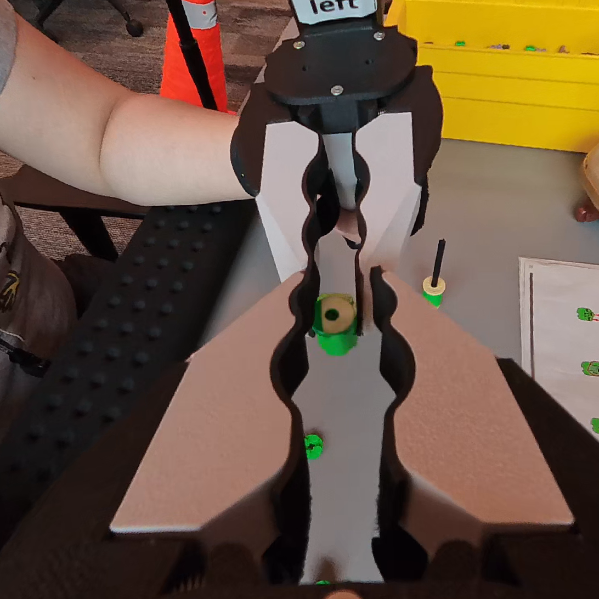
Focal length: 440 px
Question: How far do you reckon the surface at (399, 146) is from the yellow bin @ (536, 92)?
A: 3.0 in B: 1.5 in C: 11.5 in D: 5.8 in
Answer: C: 11.5 in

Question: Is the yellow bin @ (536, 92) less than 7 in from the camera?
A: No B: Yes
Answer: A: No

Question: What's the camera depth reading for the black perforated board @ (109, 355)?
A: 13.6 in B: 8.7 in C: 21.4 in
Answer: A: 13.6 in

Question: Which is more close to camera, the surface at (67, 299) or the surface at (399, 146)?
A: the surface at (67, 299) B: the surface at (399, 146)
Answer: B: the surface at (399, 146)

